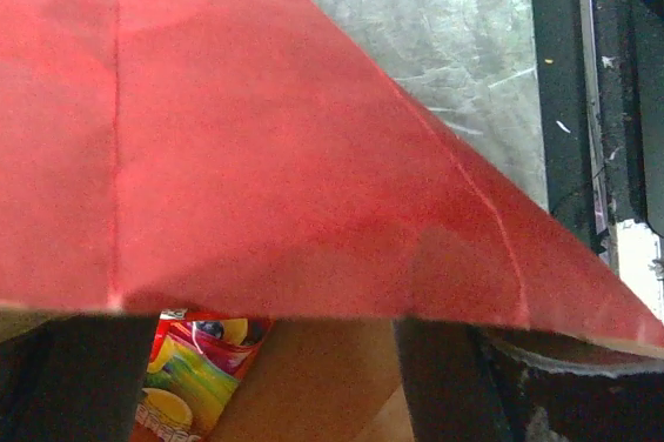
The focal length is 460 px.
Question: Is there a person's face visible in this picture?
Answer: No, there isn't.

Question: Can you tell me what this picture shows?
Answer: A large creased red sheet, possibly paper packaging, fills much of the view above dark gripper fingers, with a colourful packet and brown cardboard-like material below and a scuffed grey surface at the top right.

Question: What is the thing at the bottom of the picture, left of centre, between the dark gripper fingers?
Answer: A colourful packet with fruit-like pictures

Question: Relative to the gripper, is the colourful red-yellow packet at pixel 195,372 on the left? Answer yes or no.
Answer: yes

